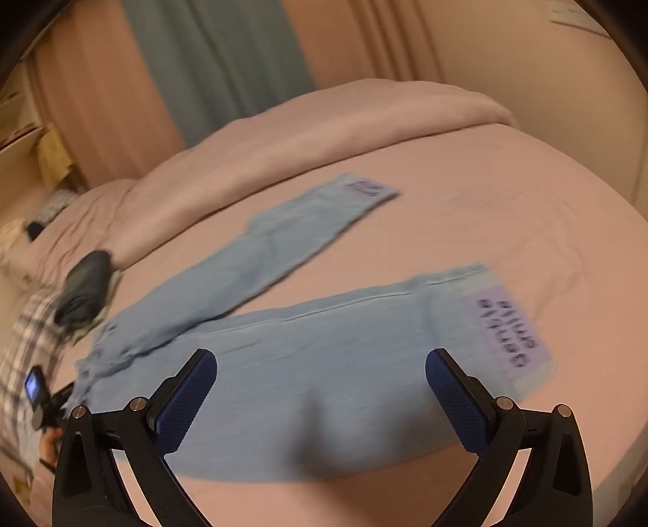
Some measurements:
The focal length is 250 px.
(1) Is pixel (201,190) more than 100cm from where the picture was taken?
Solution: no
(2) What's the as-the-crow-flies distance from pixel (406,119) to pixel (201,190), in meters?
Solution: About 0.45m, straight-line.
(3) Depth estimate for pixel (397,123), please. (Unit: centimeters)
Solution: About 43cm from the camera.
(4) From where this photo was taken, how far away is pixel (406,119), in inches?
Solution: Approximately 17in.
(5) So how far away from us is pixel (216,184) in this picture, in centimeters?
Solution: Depth: 45cm.
